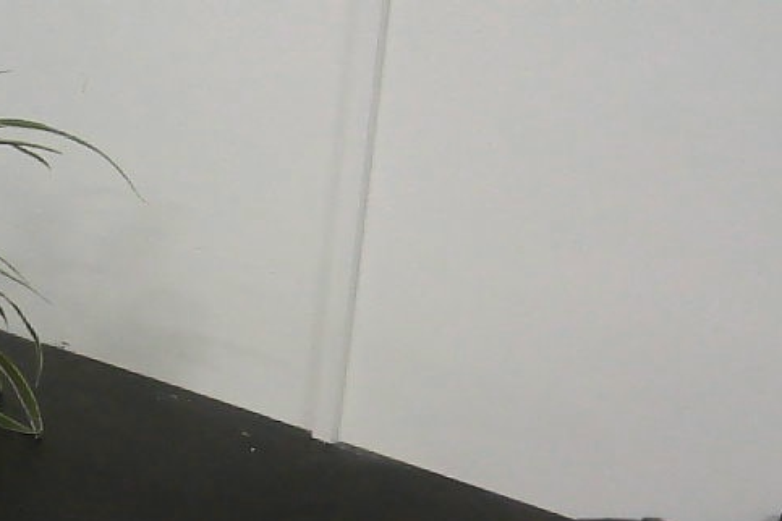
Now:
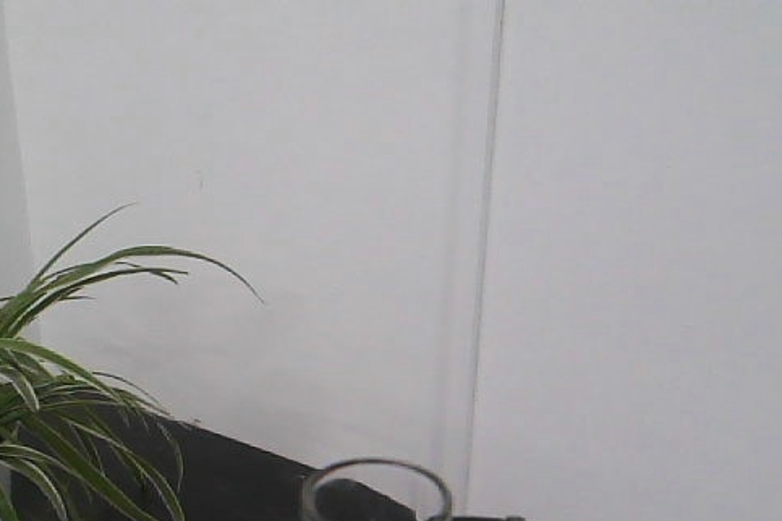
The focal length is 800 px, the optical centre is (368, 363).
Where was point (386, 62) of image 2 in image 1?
out of view
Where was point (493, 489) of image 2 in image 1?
[365, 405]
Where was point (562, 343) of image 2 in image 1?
[439, 253]
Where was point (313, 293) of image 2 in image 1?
[195, 204]
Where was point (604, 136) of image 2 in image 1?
[488, 44]
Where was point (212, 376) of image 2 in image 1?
[84, 294]
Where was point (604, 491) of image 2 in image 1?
[471, 402]
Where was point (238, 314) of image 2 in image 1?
[116, 227]
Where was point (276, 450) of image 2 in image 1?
[147, 373]
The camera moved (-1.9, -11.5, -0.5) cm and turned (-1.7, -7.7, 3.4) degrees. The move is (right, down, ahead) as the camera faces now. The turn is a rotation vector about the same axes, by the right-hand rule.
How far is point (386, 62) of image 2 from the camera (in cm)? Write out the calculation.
Same point in image 1: out of view, so can't triangulate
Estimated depth: about 76.9 cm
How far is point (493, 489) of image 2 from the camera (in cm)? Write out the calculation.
Same point in image 1: (365, 405)
Lens distortion: small
Without the rotation = (365, 405) rotated by (1.7, 7.7, -3.4) degrees = (475, 378)
Disparity in y = 378 - 489 = -111 px
Pixels from centre = 378 - 363 = 15 px
Depth = (focal length * move down - pixels from centre * move ahead) / disparity = (800 * (-11.5) - 15 * (-0.5)) / (-111) = (-9200 - (-7.5)) / (-111) = -9192.5 / (-111) = 82.8 cm
